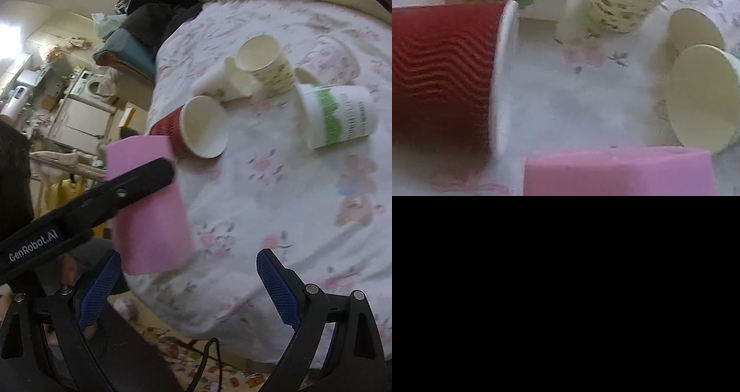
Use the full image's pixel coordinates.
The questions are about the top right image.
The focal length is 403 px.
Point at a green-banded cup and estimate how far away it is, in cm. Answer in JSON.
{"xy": [730, 102], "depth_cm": 24.3}
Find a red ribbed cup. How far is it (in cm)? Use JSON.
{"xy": [400, 76], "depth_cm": 16.9}
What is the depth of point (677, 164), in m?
0.091
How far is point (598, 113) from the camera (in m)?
0.273
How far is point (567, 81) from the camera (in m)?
0.274
